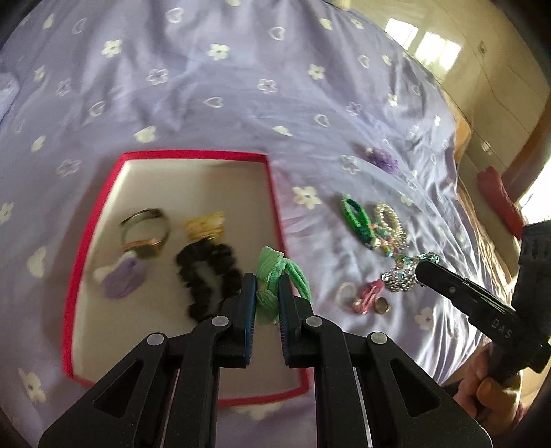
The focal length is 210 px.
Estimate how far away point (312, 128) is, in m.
0.409
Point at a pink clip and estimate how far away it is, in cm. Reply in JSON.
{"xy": [370, 293], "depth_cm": 22.6}
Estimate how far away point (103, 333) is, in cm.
13.7
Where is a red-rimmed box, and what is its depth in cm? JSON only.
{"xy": [272, 193], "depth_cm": 25.0}
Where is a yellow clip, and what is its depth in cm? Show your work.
Position in the image: (205, 224)
Opposite edges: (187, 235), (223, 226)
Span in the image = √((223 - 187)² + (235 - 226)²) = 37 px
Physical span ≈ 3.8 cm
Distance from the camera = focal length × physical span / span in the image = 210 × 3.8 / 37 = 21.6 cm
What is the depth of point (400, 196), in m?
0.370
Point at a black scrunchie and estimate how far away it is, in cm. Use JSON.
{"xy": [206, 275], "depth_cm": 18.9}
